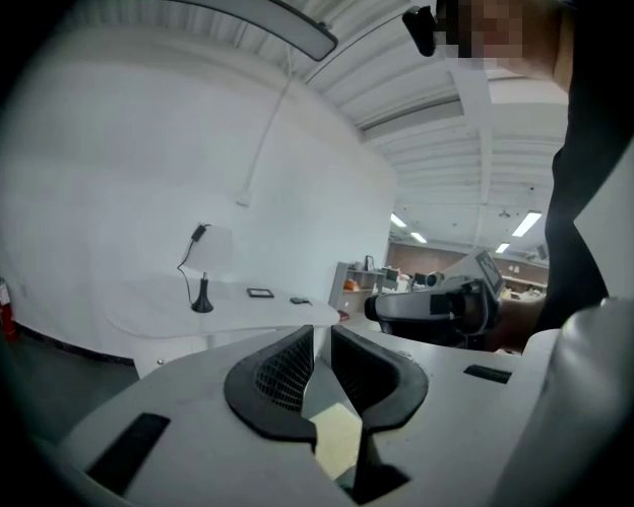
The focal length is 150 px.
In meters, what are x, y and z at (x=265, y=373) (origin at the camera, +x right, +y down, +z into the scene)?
(-0.024, 0.056, 0.059)

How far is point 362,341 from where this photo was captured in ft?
0.264

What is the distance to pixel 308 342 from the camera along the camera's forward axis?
0.094 metres

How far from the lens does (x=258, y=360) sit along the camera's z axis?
6.1cm

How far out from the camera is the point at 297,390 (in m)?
0.079

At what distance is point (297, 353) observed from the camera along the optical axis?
83mm

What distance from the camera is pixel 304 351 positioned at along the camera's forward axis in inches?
3.50

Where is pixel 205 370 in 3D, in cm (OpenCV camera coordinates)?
(-5.0, 5.3, 5.0)

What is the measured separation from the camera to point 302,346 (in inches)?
3.46

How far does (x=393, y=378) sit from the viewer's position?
0.052m

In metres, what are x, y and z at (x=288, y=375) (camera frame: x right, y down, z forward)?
(-0.016, 0.070, 0.073)

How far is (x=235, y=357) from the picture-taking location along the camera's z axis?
6.4 centimetres
